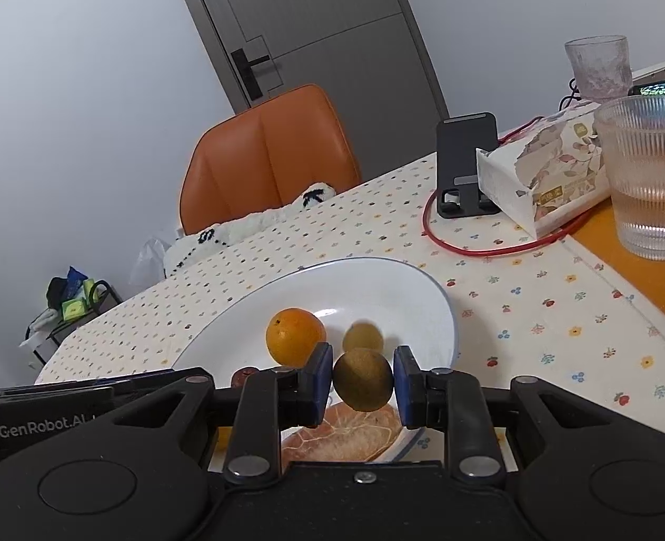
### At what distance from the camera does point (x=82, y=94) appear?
approx. 1.4m

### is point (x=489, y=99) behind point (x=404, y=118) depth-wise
no

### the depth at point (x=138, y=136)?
approx. 1.6m

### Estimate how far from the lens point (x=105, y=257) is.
approx. 1.8m

